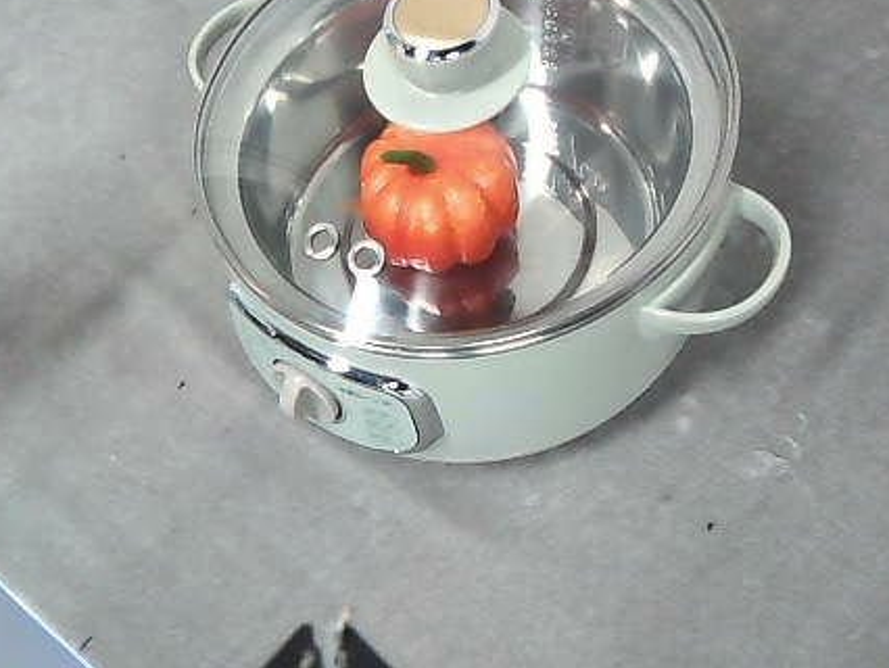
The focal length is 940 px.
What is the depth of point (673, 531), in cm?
47.3
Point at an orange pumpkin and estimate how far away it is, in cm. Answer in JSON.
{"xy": [439, 195], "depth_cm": 44.5}
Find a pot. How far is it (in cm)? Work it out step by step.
Position in the image: (478, 366)
Opposite edges: (226, 259), (738, 131)
Apparent size = sqrt((738 - 226)^2 + (259 - 131)^2) = 528 px
True size ≈ 22.4 cm
Depth = focal length * true size / apparent size = 940 * 22.4 / 528 = 39.9 cm
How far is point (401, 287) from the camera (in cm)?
48.6
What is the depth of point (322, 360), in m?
0.413
